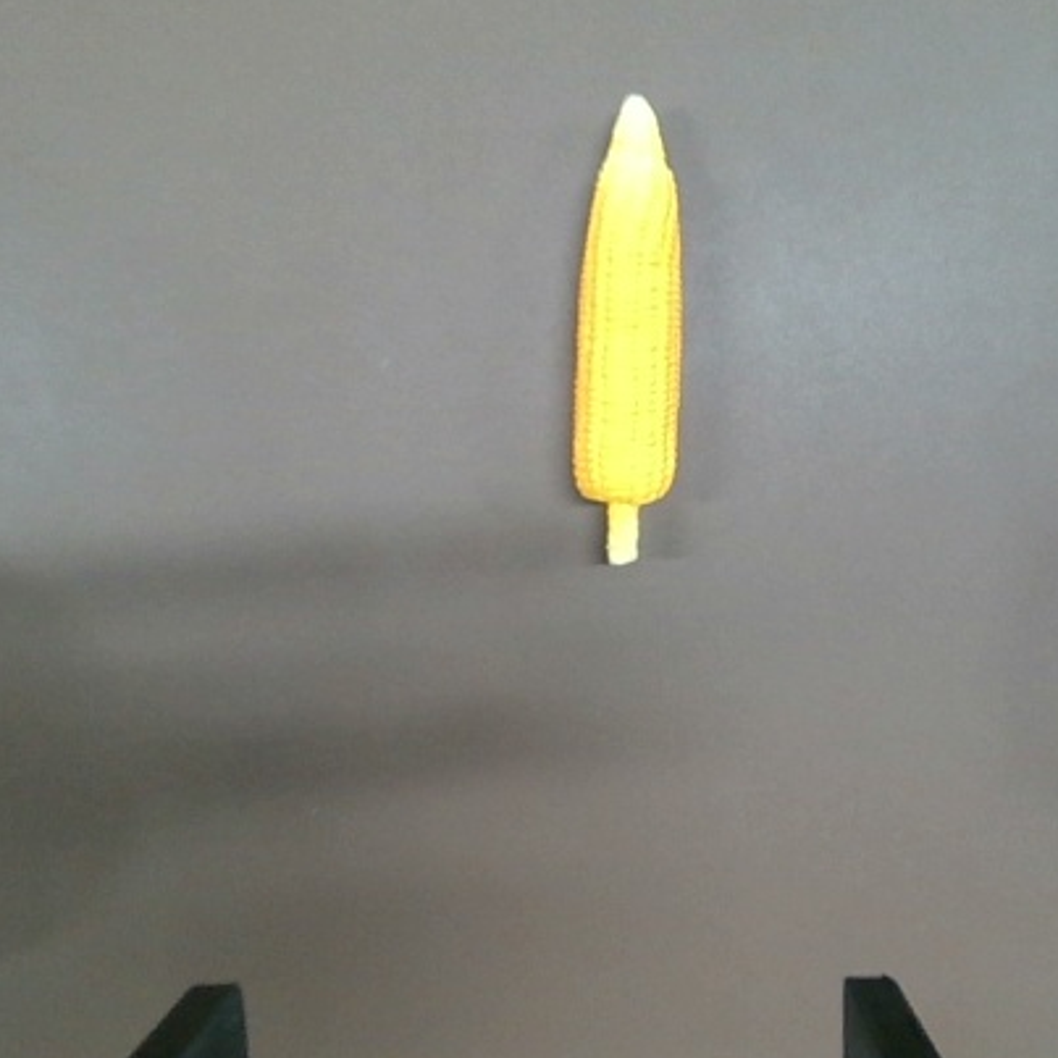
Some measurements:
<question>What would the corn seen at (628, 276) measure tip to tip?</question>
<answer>8.3 inches</answer>
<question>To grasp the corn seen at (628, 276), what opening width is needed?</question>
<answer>1.8 inches</answer>
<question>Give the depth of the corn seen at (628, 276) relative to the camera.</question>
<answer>17.8 inches</answer>
